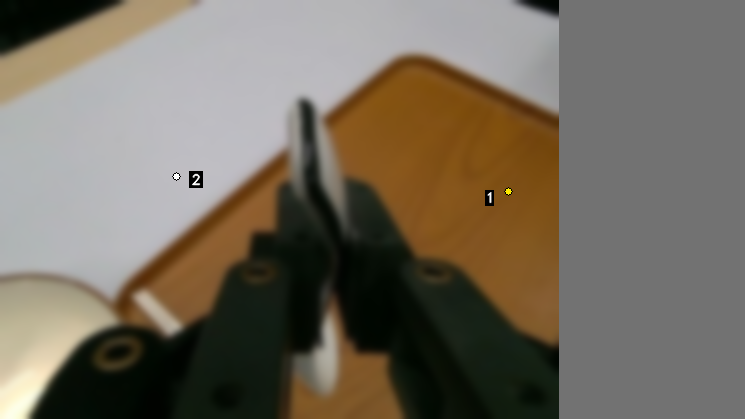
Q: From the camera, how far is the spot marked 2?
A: About 32.3 cm
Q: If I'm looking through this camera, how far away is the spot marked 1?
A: About 31.8 cm
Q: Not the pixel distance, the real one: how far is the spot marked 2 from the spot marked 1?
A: About 26.2 cm
